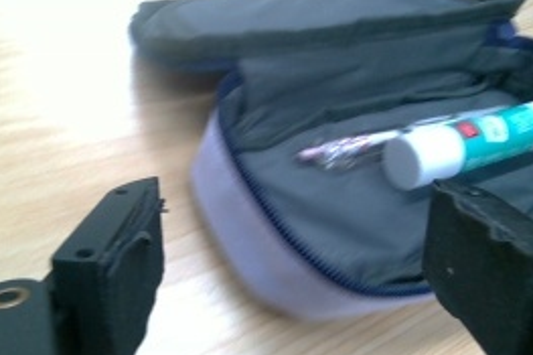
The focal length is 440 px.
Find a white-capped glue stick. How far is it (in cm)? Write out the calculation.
Pixel: (442, 149)
Opposite edges: (466, 118), (481, 165)
Span in pixels = √((481 − 466)² + (165 − 118)²) = 49 px
Actual span ≈ 2.3 cm
Depth = focal length × actual span / span in pixels = 440 × 2.3 / 49 = 20.7 cm
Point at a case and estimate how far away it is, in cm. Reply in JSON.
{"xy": [345, 61], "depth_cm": 21.8}
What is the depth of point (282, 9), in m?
0.240
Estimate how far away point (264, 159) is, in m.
0.205
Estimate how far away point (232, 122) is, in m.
0.204
